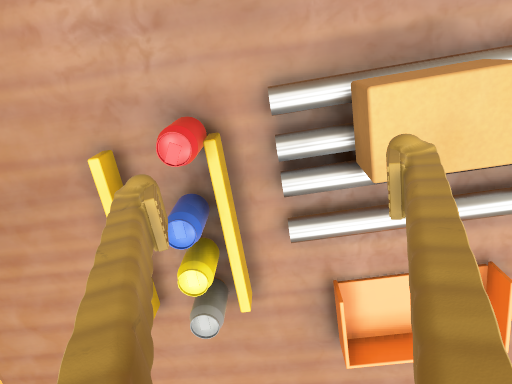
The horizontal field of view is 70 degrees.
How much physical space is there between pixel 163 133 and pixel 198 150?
0.146 ft

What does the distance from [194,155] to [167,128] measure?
0.042 m

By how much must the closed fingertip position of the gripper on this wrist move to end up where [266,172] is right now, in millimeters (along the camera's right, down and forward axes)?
(4, -22, 266)

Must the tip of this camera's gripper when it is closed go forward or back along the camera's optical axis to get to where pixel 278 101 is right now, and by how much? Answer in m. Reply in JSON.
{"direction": "forward", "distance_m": 0.197}

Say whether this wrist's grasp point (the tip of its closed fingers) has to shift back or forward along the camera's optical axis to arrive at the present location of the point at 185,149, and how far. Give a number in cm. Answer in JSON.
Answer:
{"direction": "forward", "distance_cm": 16.9}

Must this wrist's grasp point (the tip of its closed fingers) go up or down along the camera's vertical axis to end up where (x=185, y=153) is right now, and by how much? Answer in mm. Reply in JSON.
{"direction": "up", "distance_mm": 38}

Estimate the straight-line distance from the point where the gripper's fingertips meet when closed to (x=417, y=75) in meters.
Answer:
0.228

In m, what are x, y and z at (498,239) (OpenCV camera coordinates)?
(0.350, 0.069, 0.524)

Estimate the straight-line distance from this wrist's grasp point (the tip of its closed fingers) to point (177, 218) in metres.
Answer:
0.231

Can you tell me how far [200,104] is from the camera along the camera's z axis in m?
0.470

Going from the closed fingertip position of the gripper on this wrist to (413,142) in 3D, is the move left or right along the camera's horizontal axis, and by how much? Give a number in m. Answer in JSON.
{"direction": "right", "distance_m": 0.078}

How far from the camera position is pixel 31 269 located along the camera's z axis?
0.570 metres

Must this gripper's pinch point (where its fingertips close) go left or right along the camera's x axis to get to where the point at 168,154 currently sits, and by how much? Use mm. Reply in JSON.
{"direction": "left", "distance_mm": 108}

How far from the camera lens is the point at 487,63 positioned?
0.358 meters

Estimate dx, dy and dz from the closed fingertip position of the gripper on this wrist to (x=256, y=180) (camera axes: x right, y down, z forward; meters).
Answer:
(-0.010, -0.011, 0.271)

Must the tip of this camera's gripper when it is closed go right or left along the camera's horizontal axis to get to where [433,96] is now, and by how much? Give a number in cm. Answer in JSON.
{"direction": "right", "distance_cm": 15.9}

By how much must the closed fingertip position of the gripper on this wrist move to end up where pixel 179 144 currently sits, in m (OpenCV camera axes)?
(-0.095, -0.048, 0.167)

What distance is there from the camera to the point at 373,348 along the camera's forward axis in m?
0.563

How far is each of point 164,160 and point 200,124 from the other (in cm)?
7.8

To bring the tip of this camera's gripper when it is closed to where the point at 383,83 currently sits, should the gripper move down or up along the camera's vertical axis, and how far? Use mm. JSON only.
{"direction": "up", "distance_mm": 99}
